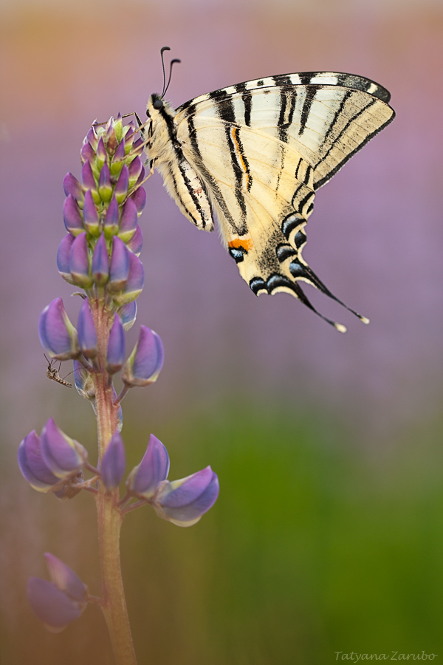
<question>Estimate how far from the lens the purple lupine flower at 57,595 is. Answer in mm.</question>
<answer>140mm</answer>
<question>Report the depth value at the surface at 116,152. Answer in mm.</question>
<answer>153mm</answer>
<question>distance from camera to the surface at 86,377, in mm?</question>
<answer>150mm</answer>
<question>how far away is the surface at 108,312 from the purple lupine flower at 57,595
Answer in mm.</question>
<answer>50mm</answer>
